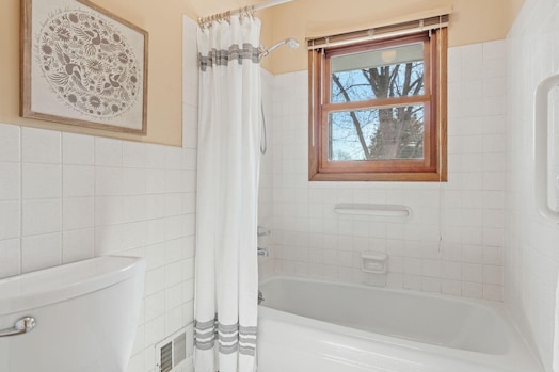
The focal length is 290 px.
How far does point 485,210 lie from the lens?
5.74 feet

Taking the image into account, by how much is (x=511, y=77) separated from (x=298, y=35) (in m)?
1.46

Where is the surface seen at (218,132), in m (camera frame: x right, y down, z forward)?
(-0.32, -0.28, 1.52)

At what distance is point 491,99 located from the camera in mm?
1710

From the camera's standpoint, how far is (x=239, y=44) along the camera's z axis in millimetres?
1470

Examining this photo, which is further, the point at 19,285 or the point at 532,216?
the point at 532,216

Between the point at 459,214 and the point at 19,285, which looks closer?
the point at 19,285

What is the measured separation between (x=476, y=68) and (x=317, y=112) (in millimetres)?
1072

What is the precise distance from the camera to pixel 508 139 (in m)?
1.62

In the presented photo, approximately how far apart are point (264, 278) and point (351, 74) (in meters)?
1.69

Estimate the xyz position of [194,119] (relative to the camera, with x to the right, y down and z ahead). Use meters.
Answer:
(-0.45, -0.36, 1.56)

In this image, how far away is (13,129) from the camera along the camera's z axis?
0.89 m

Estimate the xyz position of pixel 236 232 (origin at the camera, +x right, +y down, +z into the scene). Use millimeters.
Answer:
(-213, 233, 1469)

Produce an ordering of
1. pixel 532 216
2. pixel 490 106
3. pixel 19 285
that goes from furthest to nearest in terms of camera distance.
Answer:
pixel 490 106, pixel 532 216, pixel 19 285

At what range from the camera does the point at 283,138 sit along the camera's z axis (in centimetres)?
233

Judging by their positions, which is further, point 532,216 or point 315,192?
point 315,192

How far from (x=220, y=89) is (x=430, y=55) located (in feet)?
4.74

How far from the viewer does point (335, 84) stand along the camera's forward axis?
87.8 inches

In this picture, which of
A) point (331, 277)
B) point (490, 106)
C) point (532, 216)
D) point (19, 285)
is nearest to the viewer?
point (19, 285)

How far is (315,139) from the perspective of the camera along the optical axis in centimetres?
225

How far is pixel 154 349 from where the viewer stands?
1.36m

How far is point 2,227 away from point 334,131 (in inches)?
75.5

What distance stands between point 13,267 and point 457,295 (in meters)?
2.20
